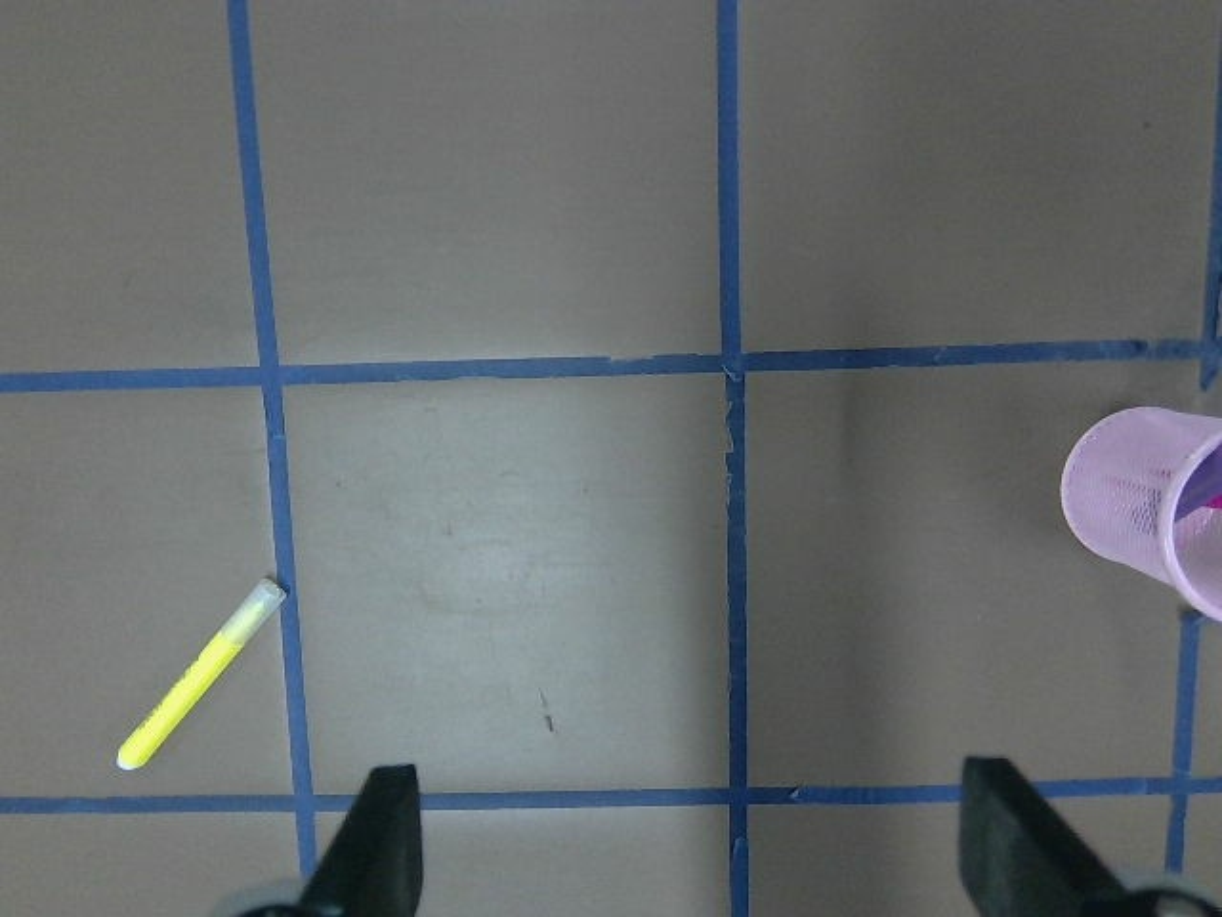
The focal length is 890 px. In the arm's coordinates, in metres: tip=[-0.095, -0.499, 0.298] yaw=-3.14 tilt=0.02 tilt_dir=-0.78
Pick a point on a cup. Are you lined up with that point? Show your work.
Cup: pixel (1144, 501)
Going straight down, the gripper lands at: (651, 512)
Error right in the picture ≈ 0.213 m
Error up in the picture ≈ 0.014 m
Picture right, in the arm's axes = (cos(yaw), sin(yaw)) = (cos(-3.14), sin(-3.14)) = (-1.000, -0.002)
Picture up, in the arm's axes = (-sin(yaw), cos(yaw)) = (0.002, -1.000)
Move = error right × picture right + error up × picture up = 0.213 × (-1.000, -0.002) + 0.014 × (0.002, -1.000) = (-0.213, -0.014) m
Goal = tip + move = (-0.095, -0.499) + (-0.213, -0.014) = (-0.308, -0.513) m
Length of the move = √((-0.213)² + (-0.014)²) = 0.213 m
Lined up (within 0.02 m)? 0.213 ≥ 0.02, so no
